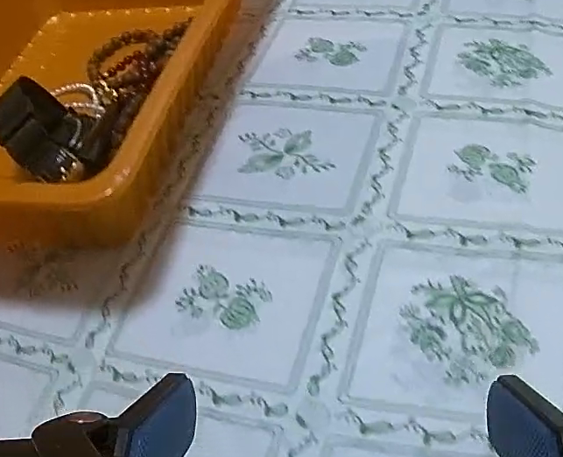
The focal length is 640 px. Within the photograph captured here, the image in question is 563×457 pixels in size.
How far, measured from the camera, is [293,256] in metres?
0.269

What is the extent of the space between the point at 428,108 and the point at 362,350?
13.9 centimetres

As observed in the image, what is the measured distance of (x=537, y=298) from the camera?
9.10 inches

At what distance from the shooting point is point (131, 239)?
29.4 cm

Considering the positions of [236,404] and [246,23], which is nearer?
[236,404]

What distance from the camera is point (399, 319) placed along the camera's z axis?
0.238m

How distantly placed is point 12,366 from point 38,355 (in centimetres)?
1.3

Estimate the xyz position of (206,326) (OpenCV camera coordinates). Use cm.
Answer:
(-3.0, 3.8, 25.5)

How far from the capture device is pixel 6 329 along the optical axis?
27.3cm

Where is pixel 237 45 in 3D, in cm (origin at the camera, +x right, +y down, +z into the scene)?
(-2.7, -11.0, 38.5)

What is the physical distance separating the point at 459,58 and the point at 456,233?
0.126 meters

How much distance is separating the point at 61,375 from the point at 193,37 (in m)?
0.158

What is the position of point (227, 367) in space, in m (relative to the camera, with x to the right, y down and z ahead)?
(-0.021, 0.052, 0.240)

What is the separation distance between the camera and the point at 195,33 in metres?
0.291

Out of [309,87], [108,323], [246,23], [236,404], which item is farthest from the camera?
[246,23]

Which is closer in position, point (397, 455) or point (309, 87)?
point (397, 455)

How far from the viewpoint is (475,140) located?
0.963 feet

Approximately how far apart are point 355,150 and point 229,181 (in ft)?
0.199

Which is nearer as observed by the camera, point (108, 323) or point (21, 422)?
point (21, 422)

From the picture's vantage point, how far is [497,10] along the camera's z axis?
36.4 cm

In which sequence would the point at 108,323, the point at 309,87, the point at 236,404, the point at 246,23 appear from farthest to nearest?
the point at 246,23 → the point at 309,87 → the point at 108,323 → the point at 236,404

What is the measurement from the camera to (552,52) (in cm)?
33.0
